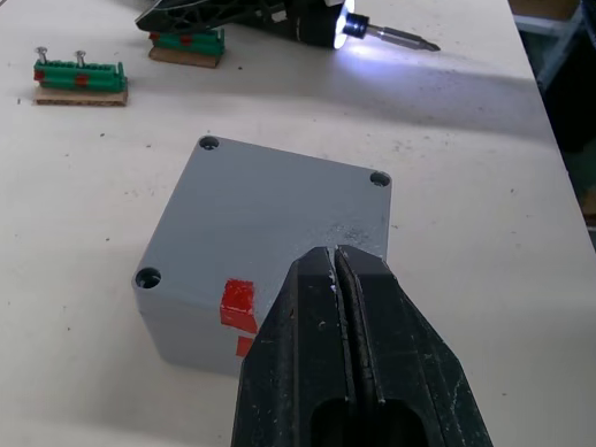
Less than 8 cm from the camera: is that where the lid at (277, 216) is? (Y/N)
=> N
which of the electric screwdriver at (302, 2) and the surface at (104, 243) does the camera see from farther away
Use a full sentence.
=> Of the electric screwdriver at (302, 2) and the surface at (104, 243), the more distant from the viewpoint is the electric screwdriver at (302, 2).
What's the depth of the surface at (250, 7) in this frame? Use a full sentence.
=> Along the camera's viewing axis, the surface at (250, 7) is 26.5 cm out.
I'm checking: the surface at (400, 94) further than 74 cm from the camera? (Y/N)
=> N
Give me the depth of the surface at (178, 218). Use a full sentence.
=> From where the picture was taken, the surface at (178, 218) is about 15.1 cm away.
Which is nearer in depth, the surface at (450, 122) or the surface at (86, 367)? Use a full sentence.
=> Of the surface at (86, 367) and the surface at (450, 122), the one nearer the lens is the surface at (86, 367).
